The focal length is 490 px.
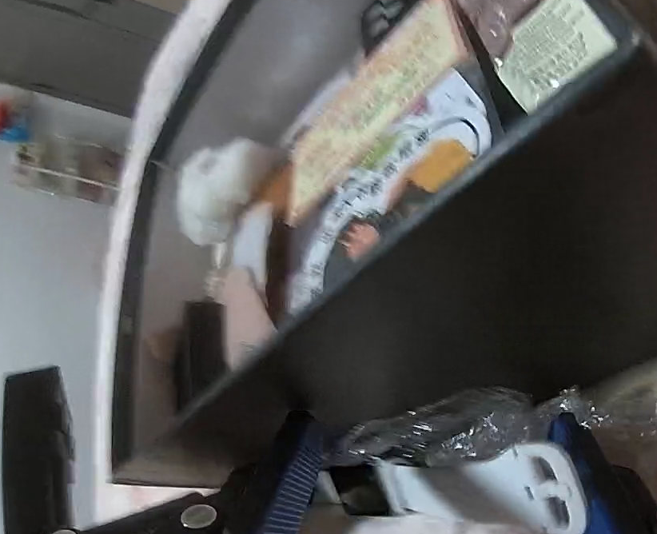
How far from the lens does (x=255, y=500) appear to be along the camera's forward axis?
87mm

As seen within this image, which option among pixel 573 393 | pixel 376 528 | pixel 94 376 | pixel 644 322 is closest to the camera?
pixel 644 322

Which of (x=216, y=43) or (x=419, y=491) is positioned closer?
(x=419, y=491)

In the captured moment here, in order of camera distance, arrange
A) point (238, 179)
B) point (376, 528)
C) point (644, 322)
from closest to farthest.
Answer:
1. point (644, 322)
2. point (376, 528)
3. point (238, 179)

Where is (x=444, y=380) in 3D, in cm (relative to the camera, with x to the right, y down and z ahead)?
(2.6, 2.6, 10.7)

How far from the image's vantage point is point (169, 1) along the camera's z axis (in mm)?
1835

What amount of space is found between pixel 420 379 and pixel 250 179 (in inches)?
6.68

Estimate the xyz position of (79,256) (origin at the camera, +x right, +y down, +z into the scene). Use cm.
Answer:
(-128.7, -6.6, 231.6)

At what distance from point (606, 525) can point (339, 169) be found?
0.14 metres

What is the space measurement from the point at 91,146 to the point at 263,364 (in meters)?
2.88

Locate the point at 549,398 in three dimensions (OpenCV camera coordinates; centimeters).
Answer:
(5.6, 3.4, 11.5)

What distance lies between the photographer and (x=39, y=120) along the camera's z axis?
2.44 meters

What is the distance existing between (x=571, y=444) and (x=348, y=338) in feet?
0.16

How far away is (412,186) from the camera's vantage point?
0.13m

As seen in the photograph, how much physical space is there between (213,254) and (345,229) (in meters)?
0.14

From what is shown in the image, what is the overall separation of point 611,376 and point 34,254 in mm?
2619

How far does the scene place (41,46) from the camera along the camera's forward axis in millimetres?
2179

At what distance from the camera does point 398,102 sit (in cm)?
15.0

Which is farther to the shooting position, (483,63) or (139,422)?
(139,422)

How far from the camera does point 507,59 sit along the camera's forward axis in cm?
10.8

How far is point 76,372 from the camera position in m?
2.06

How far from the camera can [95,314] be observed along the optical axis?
7.309 ft

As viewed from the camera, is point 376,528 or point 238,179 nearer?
point 376,528
